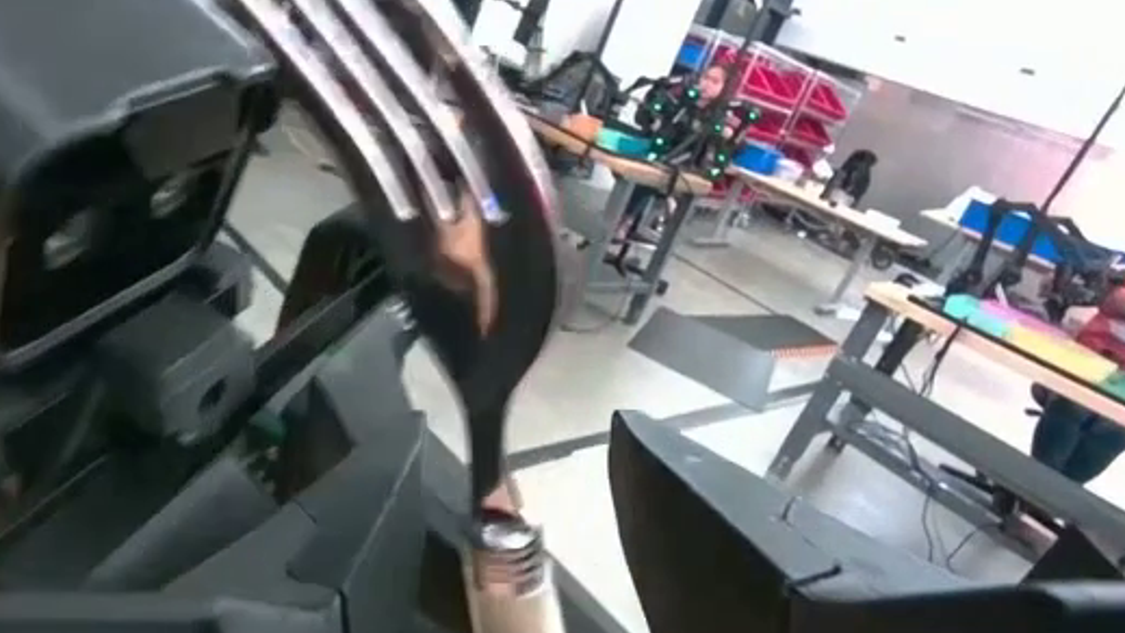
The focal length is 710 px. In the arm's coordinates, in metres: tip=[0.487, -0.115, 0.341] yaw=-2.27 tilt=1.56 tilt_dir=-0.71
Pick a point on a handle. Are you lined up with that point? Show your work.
Handle: pixel (506, 571)
Spot straight below the gripper: (495, 556)
Offset right in the picture: about 0.002 m
Offset up in the picture: about -0.002 m
Picture right, in the arm's axes = (cos(yaw), sin(yaw)) = (cos(-2.27), sin(-2.27)) = (-0.644, -0.765)
Picture up, in the arm's axes = (-sin(yaw), cos(yaw)) = (0.765, -0.644)
Move = offset right * picture right + offset up * picture up = 0.002 * (-0.644, -0.765) + (-0.002) * (0.765, -0.644) = (-0.003, 0.000) m
Goal = tip + move = (0.487, -0.115) + (-0.003, 0.000) = (0.484, -0.115) m
Length of the move = sqrt((-0.003)^2 + 0.000^2) = 0.003 m
Lined up (within 0.02 m)? 0.003 < 0.02, so yes
